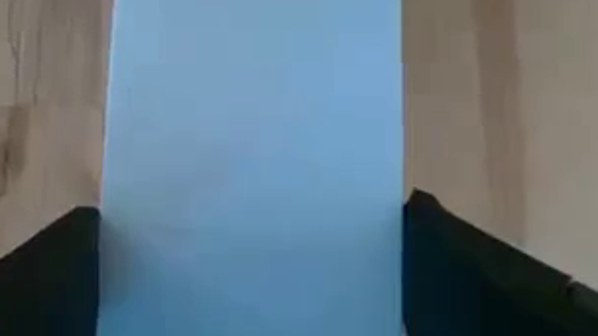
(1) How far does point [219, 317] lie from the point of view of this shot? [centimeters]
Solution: 9.1 centimeters
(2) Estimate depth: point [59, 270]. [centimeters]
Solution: 7.6 centimeters
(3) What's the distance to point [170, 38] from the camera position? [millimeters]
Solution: 95 millimeters
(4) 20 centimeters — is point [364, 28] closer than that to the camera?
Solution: yes
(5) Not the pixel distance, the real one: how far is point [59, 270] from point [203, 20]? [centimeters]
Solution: 4.3 centimeters
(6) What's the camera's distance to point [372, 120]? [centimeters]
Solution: 9.7 centimeters
